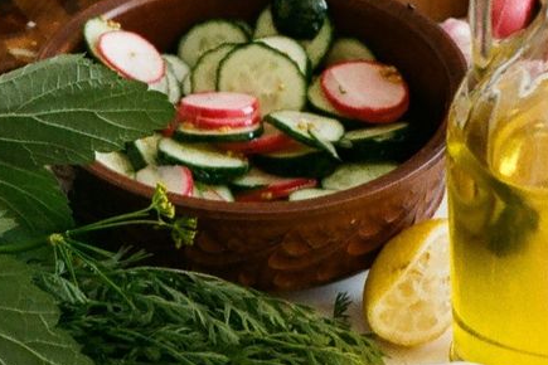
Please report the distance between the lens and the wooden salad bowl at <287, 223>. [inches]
48 in
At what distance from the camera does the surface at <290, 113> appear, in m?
1.31 m
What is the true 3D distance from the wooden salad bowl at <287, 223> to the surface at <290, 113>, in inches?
4 in
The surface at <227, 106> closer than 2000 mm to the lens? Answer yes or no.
yes
